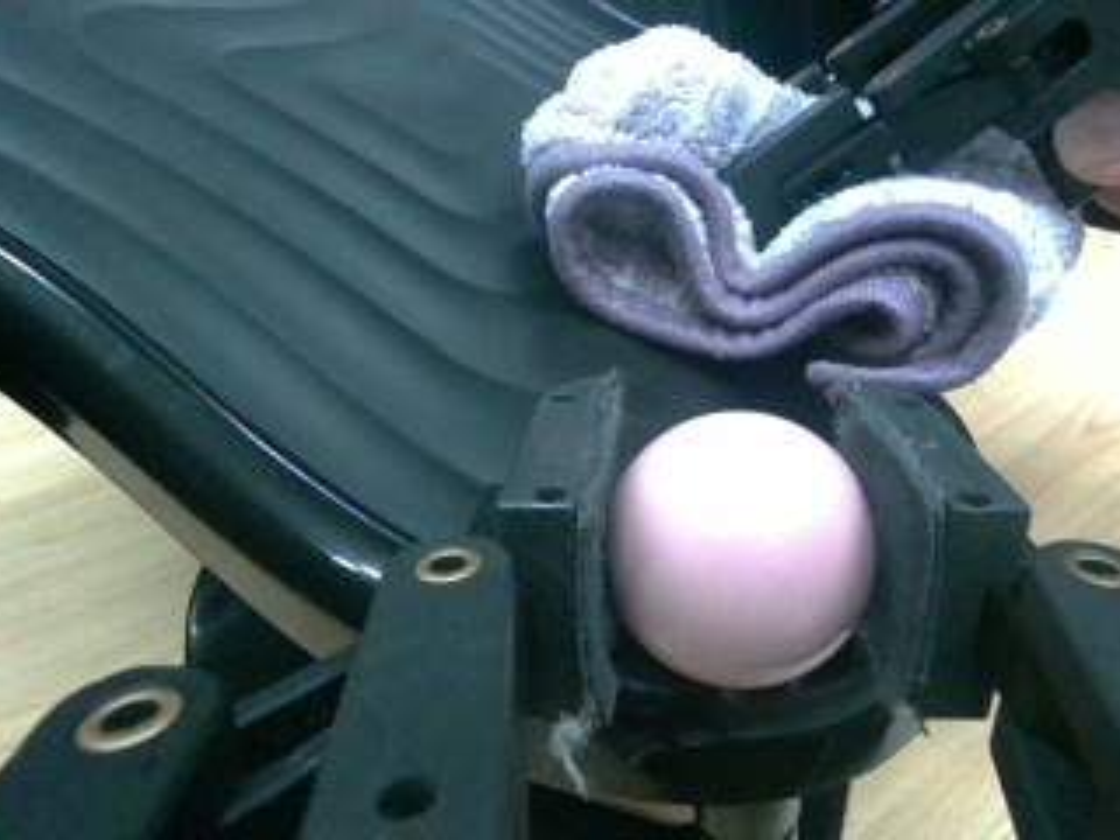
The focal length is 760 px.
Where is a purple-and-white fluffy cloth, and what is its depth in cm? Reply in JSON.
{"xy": [908, 274], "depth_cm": 15.3}
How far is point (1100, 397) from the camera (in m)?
0.349
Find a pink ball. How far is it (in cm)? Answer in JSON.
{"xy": [743, 530], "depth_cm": 8.3}
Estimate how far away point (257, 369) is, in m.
0.126
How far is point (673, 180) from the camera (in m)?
0.154
